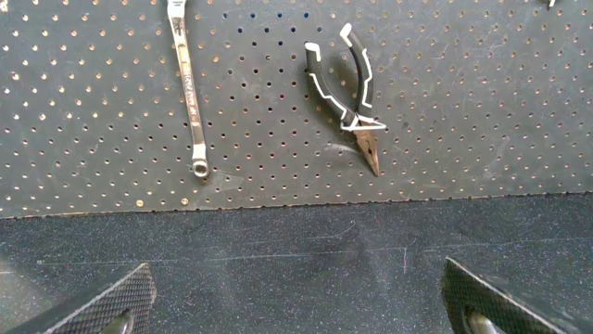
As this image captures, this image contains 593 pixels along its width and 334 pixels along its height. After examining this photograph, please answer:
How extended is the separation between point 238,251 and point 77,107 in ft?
0.721

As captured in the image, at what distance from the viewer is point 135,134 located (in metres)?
0.317

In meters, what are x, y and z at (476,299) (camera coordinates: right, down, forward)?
(0.046, 0.032, 0.073)

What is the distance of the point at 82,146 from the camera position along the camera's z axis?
31.8 cm

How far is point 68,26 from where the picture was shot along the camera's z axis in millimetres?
275

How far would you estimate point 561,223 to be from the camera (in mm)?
333

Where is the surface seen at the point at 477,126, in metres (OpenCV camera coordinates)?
(0.213, -0.047, 0.339)

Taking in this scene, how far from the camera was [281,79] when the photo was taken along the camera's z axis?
1.009ft

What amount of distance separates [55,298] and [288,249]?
0.682 ft

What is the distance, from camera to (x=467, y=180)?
0.365 m

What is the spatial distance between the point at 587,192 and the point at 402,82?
0.964 feet

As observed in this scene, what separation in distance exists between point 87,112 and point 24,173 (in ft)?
0.346

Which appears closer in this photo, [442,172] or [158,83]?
[158,83]

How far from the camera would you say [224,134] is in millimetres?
325

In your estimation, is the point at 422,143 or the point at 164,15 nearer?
the point at 164,15

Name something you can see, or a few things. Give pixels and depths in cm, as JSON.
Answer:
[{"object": "wrench", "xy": [188, 88], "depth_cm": 29.8}]

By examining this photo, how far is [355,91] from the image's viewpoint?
31.7 centimetres

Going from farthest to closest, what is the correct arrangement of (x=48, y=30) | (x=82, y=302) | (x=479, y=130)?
(x=479, y=130), (x=48, y=30), (x=82, y=302)
